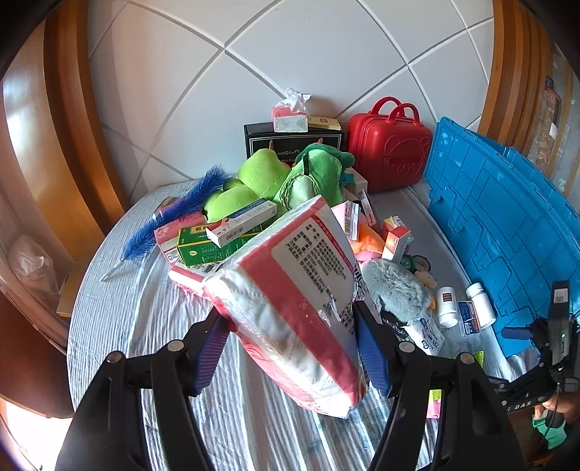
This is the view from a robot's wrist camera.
From the camera, how far is the red case near (392, 145)? Measure in inches. Round it. Format: JSON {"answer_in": 21}
How far away from the viewer does the blue duster near (174, 214) sit? Measure in inches. Round it. Format: JSON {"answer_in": 17}
How far into the scene is pixel (433, 231), counting from the camera? Measure in inches. Round it. Format: JSON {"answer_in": 21}
please estimate depth for pixel (241, 355)
Measure in inches. Round it. Format: JSON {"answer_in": 13}
